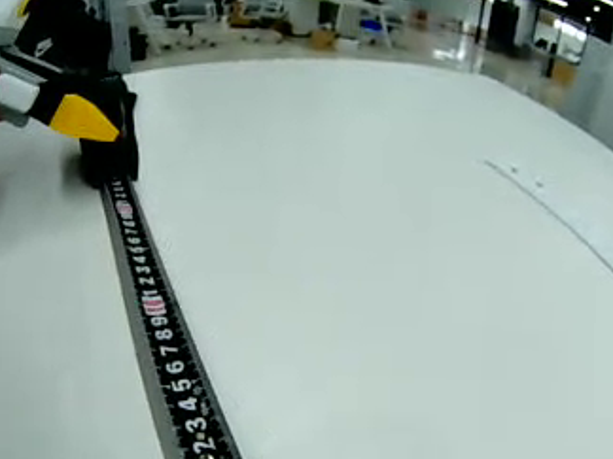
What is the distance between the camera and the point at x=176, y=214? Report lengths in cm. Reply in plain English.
From the lens, the point at x=176, y=214 is about 26.8 cm away.

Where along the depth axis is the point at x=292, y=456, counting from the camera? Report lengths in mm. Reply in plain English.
The point at x=292, y=456 appears at a camera distance of 138 mm.

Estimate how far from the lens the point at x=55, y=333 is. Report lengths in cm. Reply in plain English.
The estimated depth of the point at x=55, y=333 from the camera is 16.8 cm.

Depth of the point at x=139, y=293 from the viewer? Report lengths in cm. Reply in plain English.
The point at x=139, y=293 has a depth from the camera of 19.2 cm.

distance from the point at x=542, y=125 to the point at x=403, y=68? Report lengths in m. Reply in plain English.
The 3D distance between the point at x=542, y=125 and the point at x=403, y=68 comes to 0.283 m.

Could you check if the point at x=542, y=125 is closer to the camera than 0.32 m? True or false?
false

